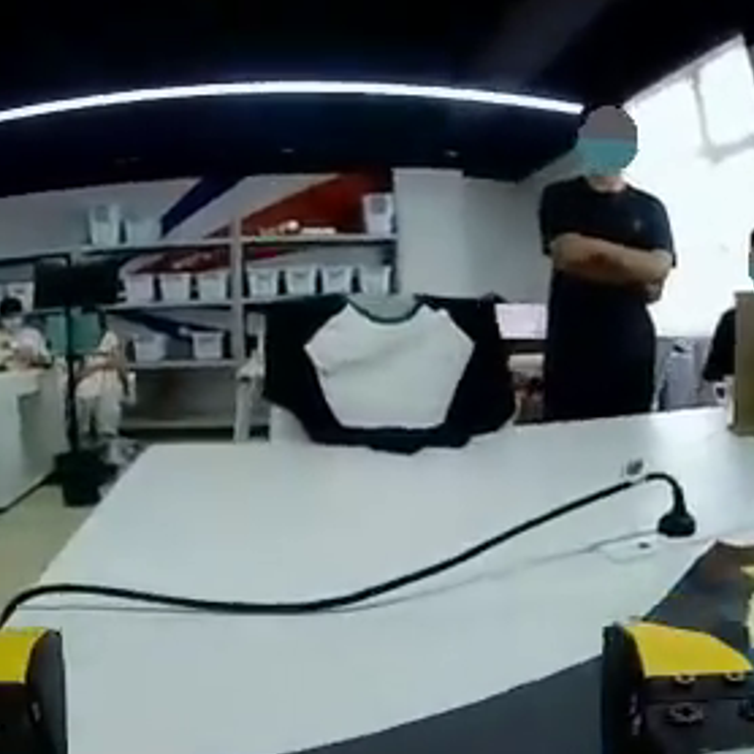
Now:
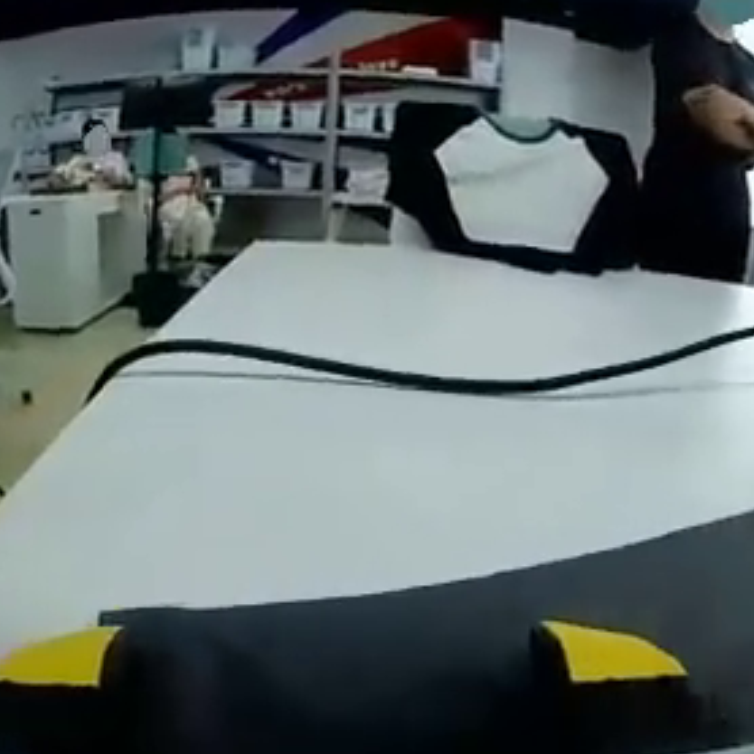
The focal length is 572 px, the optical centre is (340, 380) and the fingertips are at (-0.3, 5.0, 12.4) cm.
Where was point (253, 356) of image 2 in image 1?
[123, 596]
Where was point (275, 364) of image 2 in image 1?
[141, 602]
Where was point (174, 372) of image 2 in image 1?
[65, 607]
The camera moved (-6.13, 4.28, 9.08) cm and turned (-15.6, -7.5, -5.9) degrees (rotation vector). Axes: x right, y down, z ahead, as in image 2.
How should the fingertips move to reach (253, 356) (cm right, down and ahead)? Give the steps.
In image 1: (123, 596)
Lens distortion: too large to triangulate
Depth ~ 28.9 cm
Right of the camera = (x - centre x) * depth / focal length = (253 - 340) * 28.9 / 572 = -4.4 cm
Down from the camera = (y - centre y) * depth / focal length = (356 - 380) * 28.9 / 572 = -1.2 cm
From the fingertips = (right, down, depth) - fingertips = (-4.4, -1.2, 28.9) - (-0.3, 5.0, 12.4) = (-4.1, -6.2, 16.5) cm
If I closed now, would that point be between the fingertips? no
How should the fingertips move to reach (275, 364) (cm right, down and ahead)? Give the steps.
In image 1: (141, 602)
Lens distortion: too large to triangulate
Depth ~ 30.9 cm
Right of the camera = (x - centre x) * depth / focal length = (275 - 340) * 30.9 / 572 = -3.5 cm
Down from the camera = (y - centre y) * depth / focal length = (364 - 380) * 30.9 / 572 = -0.9 cm
From the fingertips = (right, down, depth) - fingertips = (-3.5, -0.9, 30.9) - (-0.3, 5.0, 12.4) = (-3.2, -5.9, 18.5) cm
If I closed now, would that point be between the fingertips? no
